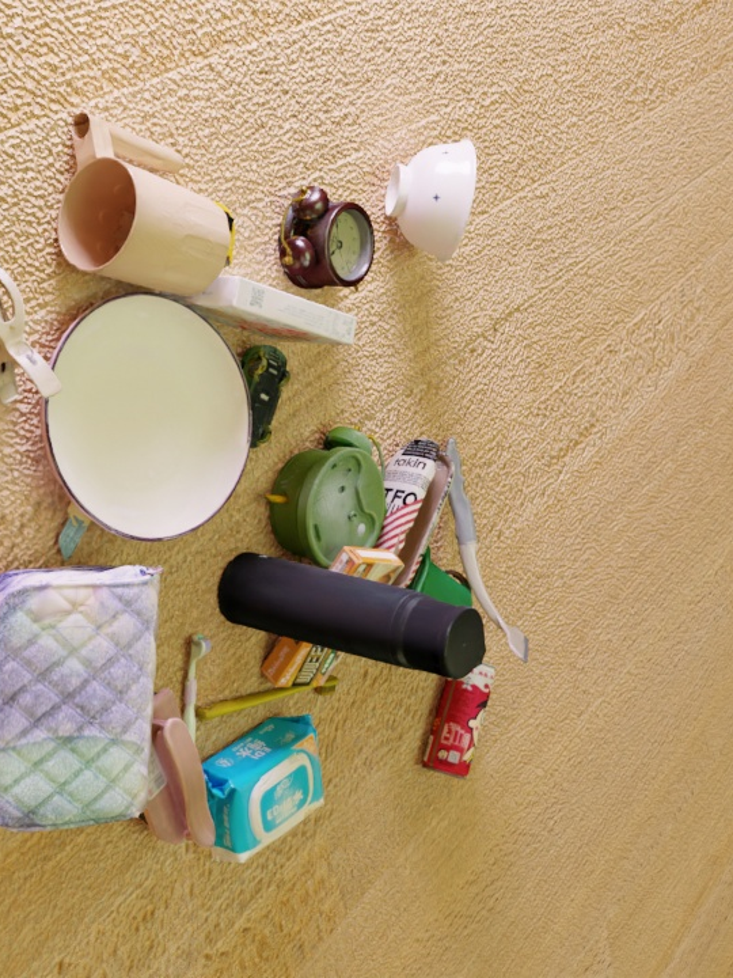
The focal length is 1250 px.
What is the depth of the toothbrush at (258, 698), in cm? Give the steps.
Edge pixels: (196, 714), (337, 681)
Real size across the line of sight ~ 13.8 cm
Size in pixels = sqrt((337 - 196)**2 + (714 - 681)**2) = 145 px
Distance from the camera = focal length * real size / size in pixels = 1250 * 13.8 / 145 = 119.0 cm
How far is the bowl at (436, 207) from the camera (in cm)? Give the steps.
Edge pixels: (439, 144), (440, 261)
Real size across the line of sight ~ 11.3 cm
Size in pixels = sqrt((440 - 439)**2 + (261 - 144)**2) = 117 px
Distance from the camera = focal length * real size / size in pixels = 1250 * 11.3 / 117 = 120.7 cm
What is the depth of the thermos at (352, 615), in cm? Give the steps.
Edge pixels: (218, 583), (485, 649)
Real size across the line of sight ~ 23.6 cm
Size in pixels = sqrt((485 - 218)**2 + (649 - 583)**2) = 275 px
Distance from the camera = focal length * real size / size in pixels = 1250 * 23.6 / 275 = 107.3 cm
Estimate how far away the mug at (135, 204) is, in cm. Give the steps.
Edge pixels: (74, 116), (206, 289)
Real size across the line of sight ~ 16.4 cm
Size in pixels = sqrt((206 - 74)**2 + (289 - 116)**2) = 218 px
Distance from the camera = focal length * real size / size in pixels = 1250 * 16.4 / 218 = 94.0 cm
